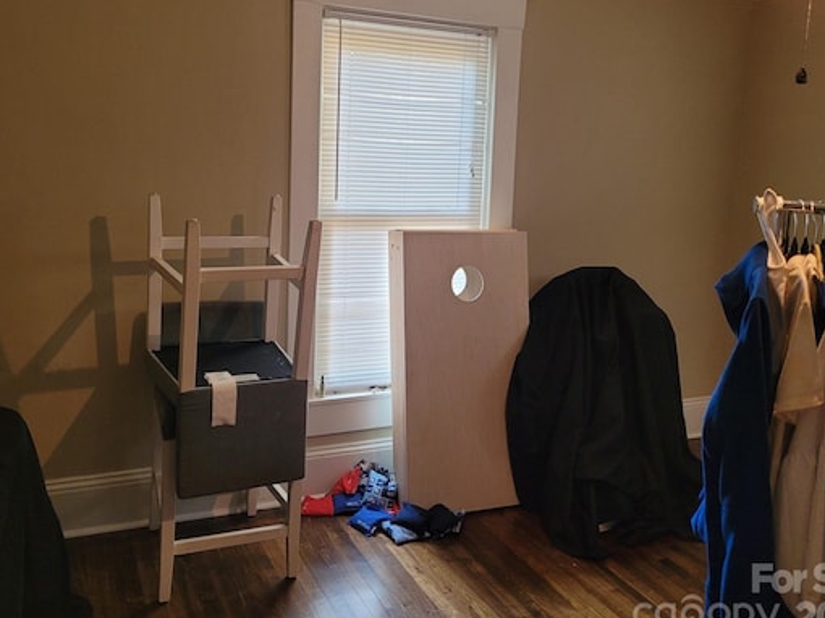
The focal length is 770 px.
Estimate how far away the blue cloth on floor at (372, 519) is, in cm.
287.7
